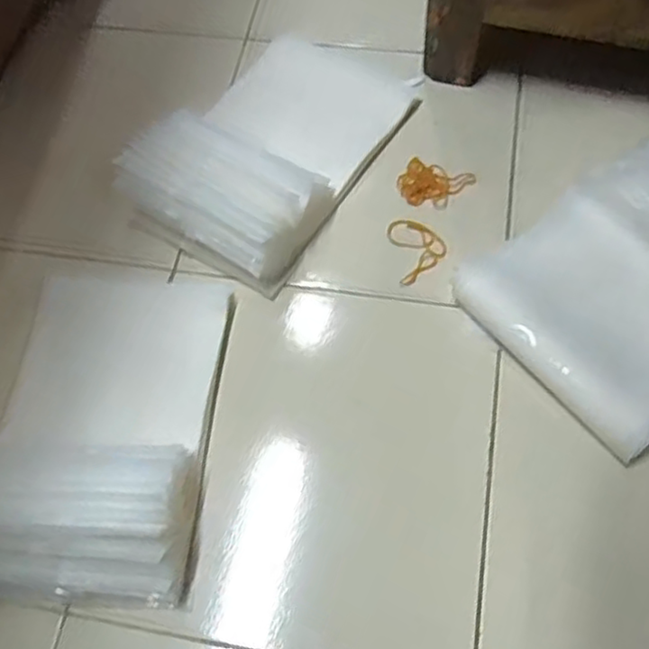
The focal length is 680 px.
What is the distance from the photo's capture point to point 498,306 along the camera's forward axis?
58.2 centimetres

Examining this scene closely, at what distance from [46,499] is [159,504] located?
0.087m

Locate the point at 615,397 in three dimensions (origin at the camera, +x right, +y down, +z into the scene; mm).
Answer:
(232, 58, 543)

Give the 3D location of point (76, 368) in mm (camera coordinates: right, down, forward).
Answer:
(-212, 37, 581)

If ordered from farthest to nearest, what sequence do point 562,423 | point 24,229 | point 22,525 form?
point 24,229 > point 562,423 > point 22,525

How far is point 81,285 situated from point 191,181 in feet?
0.475

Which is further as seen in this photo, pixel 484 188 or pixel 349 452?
pixel 484 188

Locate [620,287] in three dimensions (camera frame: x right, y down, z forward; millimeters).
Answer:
(247, -31, 566)

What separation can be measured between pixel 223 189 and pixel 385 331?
0.188 metres

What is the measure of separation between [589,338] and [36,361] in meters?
0.470

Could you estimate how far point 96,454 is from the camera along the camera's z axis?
515mm

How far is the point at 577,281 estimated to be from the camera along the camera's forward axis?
575mm

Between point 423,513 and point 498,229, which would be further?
point 498,229

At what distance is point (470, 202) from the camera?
641 mm

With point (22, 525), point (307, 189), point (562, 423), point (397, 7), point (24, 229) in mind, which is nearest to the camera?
point (22, 525)

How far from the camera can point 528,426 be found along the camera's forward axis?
0.540 m

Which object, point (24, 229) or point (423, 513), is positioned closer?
point (423, 513)

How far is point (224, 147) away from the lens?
24.49 inches

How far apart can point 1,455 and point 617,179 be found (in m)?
0.556

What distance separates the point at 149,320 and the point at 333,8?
0.498m

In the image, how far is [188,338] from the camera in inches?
23.44

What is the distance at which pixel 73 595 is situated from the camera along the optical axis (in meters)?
0.496

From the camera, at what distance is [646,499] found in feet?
1.681
